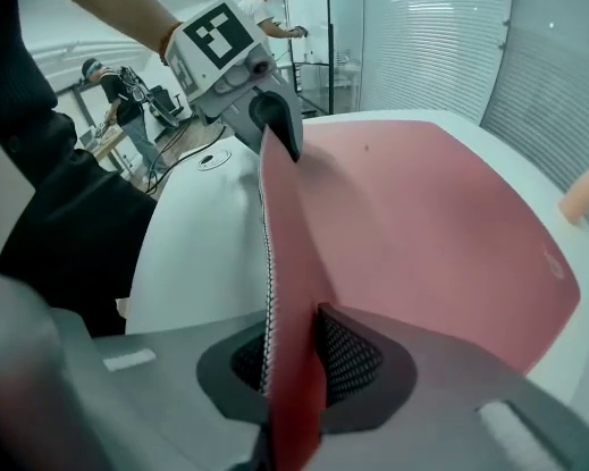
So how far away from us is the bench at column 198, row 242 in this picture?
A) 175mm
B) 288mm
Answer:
A
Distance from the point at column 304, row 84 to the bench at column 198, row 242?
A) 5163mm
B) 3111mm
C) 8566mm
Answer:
B
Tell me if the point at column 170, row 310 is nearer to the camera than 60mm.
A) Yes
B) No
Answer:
B
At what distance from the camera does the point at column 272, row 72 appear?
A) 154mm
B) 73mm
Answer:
A
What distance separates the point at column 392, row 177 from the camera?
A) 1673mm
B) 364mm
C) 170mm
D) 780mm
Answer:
C
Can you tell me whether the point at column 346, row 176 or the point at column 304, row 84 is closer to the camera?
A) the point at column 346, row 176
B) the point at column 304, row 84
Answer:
A
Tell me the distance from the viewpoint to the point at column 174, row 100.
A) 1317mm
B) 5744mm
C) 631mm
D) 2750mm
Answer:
D
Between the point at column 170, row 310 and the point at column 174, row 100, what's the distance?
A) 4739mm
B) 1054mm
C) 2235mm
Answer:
A
